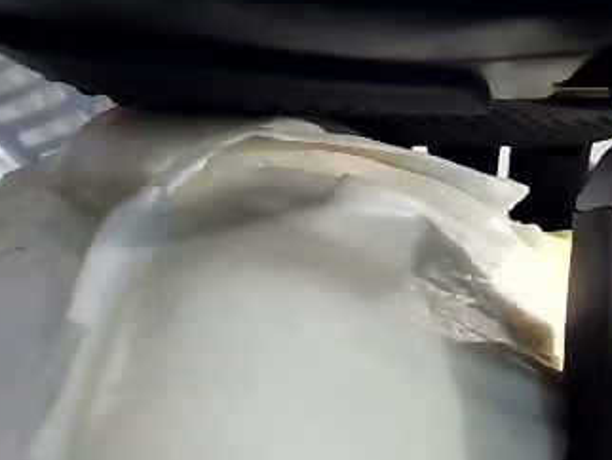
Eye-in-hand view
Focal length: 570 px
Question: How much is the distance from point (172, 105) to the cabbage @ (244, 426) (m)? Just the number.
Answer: 0.04

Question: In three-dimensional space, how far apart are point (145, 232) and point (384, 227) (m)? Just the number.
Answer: 0.03

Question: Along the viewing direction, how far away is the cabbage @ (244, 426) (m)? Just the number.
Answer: 0.07

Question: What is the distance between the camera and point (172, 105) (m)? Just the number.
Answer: 0.08

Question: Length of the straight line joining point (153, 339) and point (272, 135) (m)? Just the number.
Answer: 0.03

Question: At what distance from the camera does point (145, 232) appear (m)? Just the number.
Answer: 0.07

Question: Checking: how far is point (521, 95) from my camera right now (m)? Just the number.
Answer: 0.06

